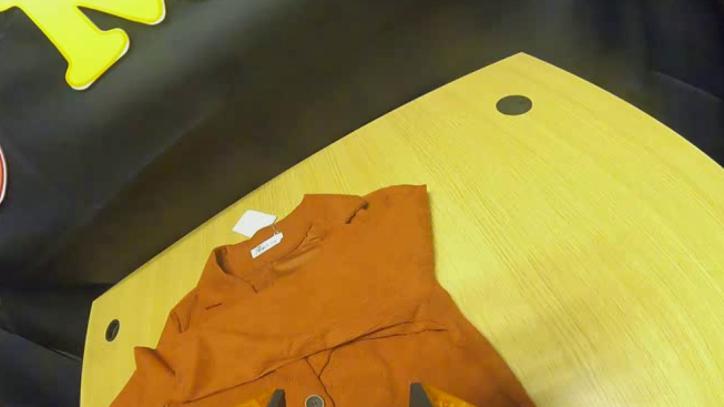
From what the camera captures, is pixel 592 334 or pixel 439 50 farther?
pixel 439 50

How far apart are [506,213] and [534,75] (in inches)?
14.26

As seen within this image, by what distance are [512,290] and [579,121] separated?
12.62 inches

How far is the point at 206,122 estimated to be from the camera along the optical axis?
0.511 m

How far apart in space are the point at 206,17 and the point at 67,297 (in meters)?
0.684

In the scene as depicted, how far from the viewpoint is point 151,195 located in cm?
55.1

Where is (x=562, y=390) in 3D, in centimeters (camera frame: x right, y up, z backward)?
(18.4, -18.1, -23.9)

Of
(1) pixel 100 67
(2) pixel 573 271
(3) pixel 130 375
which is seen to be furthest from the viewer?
(3) pixel 130 375

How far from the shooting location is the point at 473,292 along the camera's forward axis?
0.349m

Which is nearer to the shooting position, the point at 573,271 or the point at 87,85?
the point at 573,271

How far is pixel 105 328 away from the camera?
0.565m

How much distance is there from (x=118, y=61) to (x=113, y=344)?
0.575 meters

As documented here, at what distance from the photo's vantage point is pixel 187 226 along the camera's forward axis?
62.1 cm

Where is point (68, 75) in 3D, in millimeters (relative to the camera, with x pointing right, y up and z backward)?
(-422, 234, -359)

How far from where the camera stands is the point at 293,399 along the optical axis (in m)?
0.321

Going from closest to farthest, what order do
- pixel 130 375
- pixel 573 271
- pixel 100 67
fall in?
1. pixel 573 271
2. pixel 100 67
3. pixel 130 375

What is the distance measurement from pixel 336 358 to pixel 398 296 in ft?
0.337

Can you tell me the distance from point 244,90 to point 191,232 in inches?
13.07

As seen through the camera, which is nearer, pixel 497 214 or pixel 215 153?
pixel 497 214

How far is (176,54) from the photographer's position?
1.371ft

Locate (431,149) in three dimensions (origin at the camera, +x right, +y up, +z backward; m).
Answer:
(0.106, 0.095, -0.531)

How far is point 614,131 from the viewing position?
1.354ft

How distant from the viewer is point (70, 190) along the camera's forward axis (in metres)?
0.456
